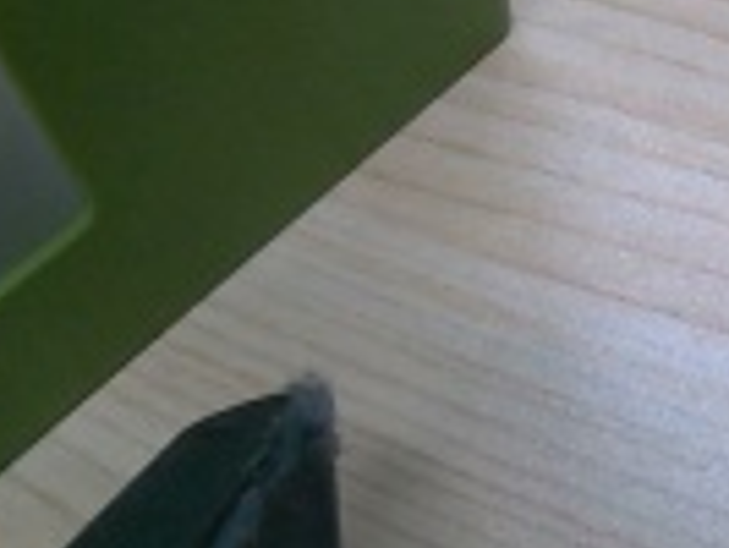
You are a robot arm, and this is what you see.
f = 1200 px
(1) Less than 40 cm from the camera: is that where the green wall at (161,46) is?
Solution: yep
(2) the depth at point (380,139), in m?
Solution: 0.191 m
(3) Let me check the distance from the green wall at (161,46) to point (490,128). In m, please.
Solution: 0.055 m
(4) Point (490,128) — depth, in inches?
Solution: 7.5 in
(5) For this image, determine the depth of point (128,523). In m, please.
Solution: 0.089 m
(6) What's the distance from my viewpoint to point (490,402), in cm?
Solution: 16.2 cm
